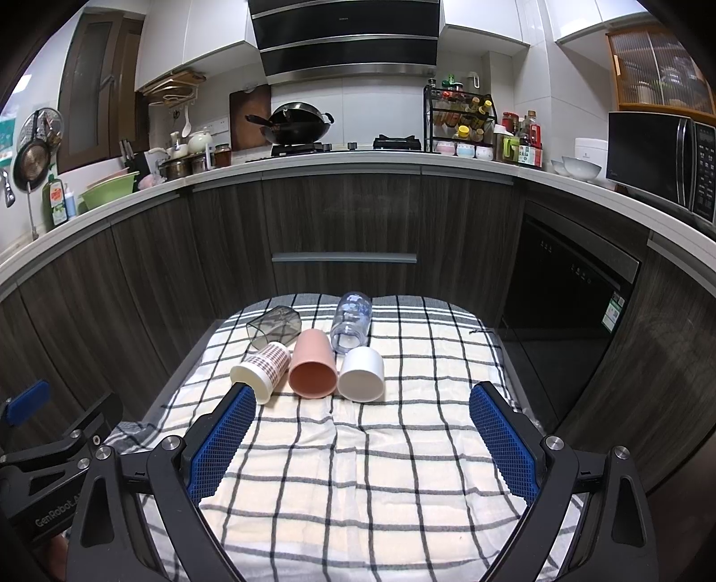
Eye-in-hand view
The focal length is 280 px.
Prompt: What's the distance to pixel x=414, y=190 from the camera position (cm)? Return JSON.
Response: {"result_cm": 92.5}

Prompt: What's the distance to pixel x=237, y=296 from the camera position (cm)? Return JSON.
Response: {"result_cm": 122.6}

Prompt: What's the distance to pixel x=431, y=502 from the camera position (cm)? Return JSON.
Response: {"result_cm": 25.7}

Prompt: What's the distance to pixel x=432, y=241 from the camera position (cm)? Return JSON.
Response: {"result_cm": 101.8}

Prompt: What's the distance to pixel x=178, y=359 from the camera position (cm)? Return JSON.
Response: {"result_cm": 99.6}

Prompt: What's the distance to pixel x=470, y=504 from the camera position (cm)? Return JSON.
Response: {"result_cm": 24.7}

